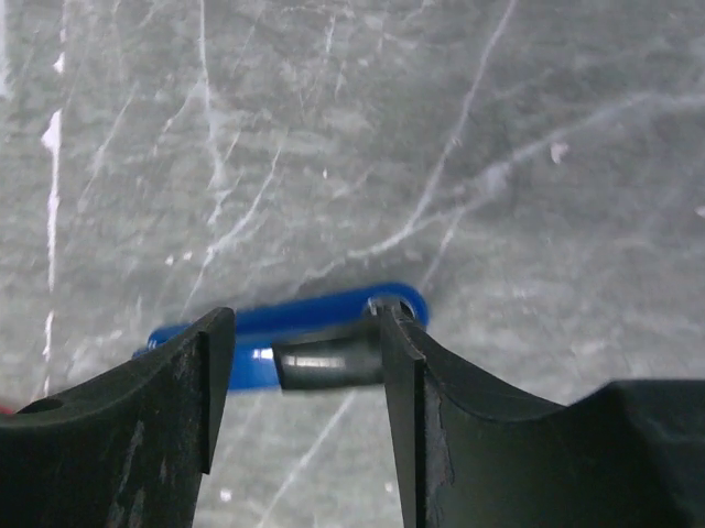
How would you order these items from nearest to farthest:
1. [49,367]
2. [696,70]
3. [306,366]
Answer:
[306,366] < [696,70] < [49,367]

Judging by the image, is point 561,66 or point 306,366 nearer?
point 306,366

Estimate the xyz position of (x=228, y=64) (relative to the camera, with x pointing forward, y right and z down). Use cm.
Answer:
(23.8, -6.3, -10.1)

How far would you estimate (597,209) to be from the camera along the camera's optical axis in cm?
24.5

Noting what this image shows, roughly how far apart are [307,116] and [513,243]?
0.406 feet

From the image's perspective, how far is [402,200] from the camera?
248 mm

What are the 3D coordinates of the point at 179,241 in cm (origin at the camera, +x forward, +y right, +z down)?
(25.6, -9.5, -1.2)

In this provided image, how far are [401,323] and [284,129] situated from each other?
0.499 feet

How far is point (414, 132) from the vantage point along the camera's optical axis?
0.791 feet

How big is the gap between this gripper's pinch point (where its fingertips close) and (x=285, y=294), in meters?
0.11

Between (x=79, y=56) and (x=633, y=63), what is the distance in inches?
10.87

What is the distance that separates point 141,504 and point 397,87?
8.41 inches

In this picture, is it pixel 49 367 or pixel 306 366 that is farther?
pixel 49 367

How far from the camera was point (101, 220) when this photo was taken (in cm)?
25.5

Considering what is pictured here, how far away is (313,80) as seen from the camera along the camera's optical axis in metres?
0.24

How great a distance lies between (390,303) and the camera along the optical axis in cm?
24.4

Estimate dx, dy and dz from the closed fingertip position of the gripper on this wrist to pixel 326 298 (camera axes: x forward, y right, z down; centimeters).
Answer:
(10.6, 0.0, 0.1)

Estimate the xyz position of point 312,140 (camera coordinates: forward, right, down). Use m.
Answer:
(0.244, -0.021, -0.063)

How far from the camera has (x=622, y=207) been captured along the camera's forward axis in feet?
0.80

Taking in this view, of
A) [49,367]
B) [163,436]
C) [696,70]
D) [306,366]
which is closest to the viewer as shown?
[163,436]

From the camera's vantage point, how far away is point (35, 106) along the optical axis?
0.24 metres

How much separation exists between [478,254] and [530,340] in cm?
5.5

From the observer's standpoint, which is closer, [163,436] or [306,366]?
[163,436]

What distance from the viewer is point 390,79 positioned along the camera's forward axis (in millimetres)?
237

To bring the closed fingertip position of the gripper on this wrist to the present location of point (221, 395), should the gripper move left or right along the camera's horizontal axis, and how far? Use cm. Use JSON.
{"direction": "left", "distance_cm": 2.2}

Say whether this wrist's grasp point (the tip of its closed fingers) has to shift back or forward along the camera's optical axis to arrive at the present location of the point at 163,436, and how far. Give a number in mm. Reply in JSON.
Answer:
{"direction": "back", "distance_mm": 65}

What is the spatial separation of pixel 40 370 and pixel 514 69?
0.31m
